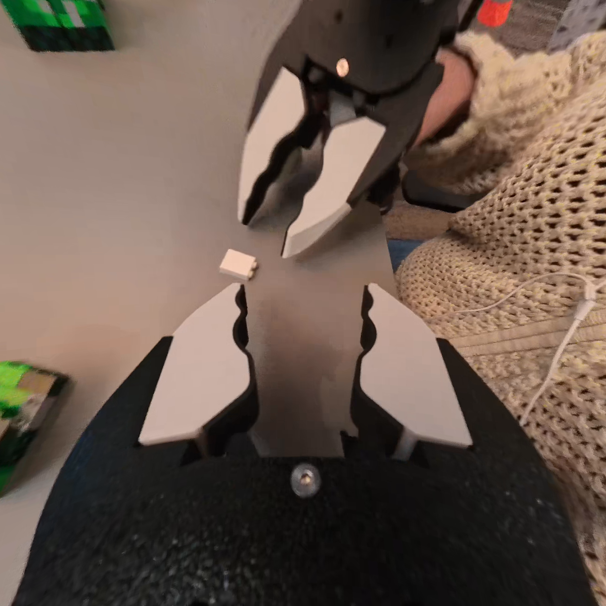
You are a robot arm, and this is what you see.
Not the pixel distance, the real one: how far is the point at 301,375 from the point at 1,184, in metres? I'd say 0.246 metres.
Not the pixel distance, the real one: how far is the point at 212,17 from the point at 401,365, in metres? I'd say 0.429 metres.
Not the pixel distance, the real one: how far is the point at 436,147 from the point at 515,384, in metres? I'd say 0.179 metres.
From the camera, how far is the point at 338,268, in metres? Somewhere near 0.199 metres.
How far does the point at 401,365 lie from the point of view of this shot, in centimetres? The point at 401,365 sits about 8.0 centimetres away.
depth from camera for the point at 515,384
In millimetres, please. Estimated at 155 millimetres.
